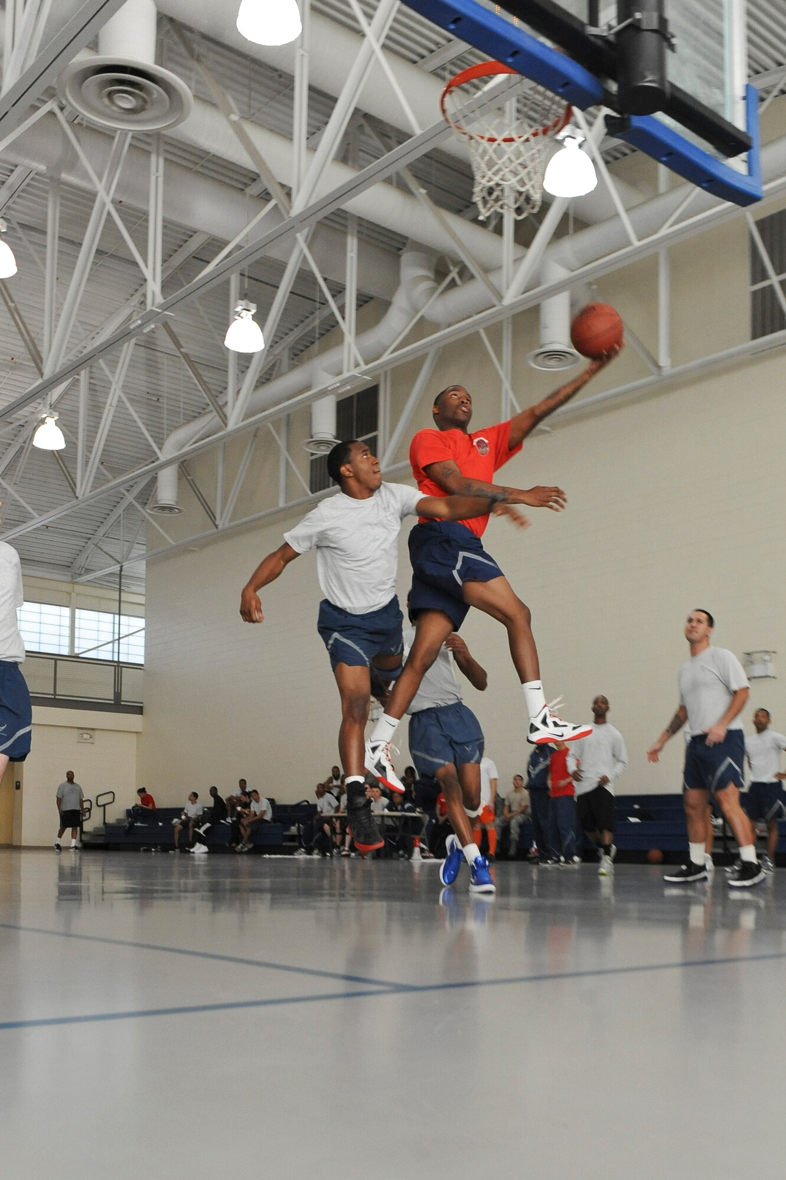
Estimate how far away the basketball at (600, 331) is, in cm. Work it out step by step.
Edges: (596, 302), (596, 359)
Actual size ≈ 28.3 cm
Apparent size = 359 − 302 = 57 px
Focal length ≈ 1130 px
Distance from the camera = focal length × actual size / apparent size = 1130 × 28.3 / 57 = 561.0 cm
